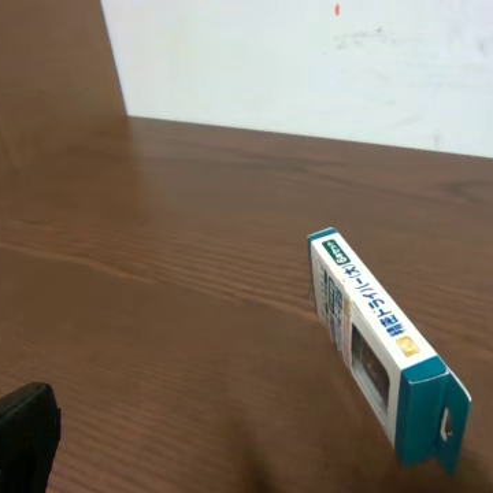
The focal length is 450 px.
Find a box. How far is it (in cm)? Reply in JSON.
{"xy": [415, 392], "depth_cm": 20.7}
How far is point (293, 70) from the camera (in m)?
0.601
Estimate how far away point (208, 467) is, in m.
0.250
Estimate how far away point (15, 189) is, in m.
0.524
